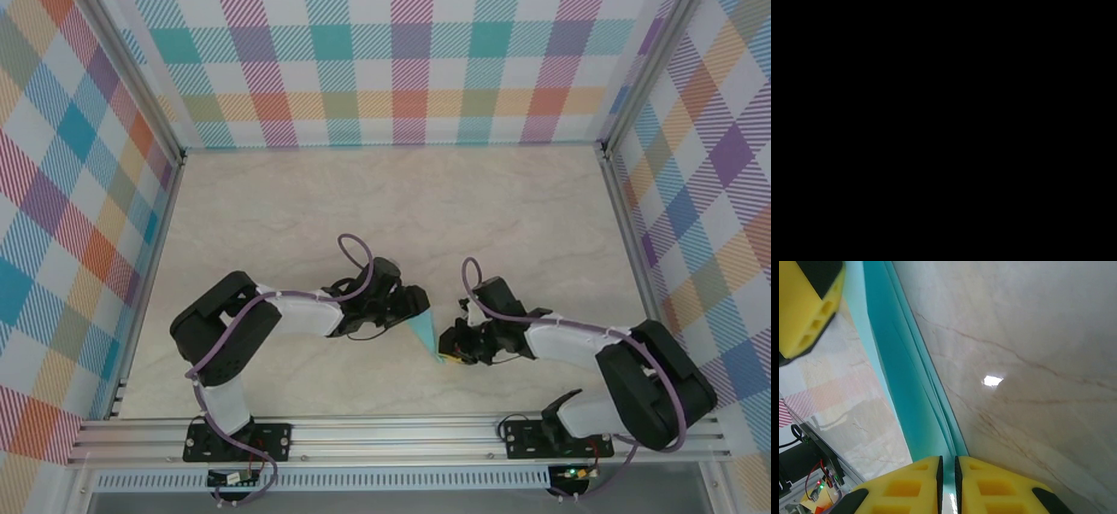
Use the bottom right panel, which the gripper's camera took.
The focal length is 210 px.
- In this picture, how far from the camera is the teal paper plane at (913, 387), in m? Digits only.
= 0.098
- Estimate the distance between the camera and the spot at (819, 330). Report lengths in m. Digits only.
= 0.125
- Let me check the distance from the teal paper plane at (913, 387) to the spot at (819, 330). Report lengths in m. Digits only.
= 0.076
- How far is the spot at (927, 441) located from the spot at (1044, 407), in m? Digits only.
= 0.062
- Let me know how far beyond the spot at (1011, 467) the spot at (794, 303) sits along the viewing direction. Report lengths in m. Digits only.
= 0.021
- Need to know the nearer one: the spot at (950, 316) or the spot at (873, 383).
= spot at (950, 316)
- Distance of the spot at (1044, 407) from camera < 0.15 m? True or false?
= true
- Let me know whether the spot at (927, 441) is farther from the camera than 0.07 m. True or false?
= true
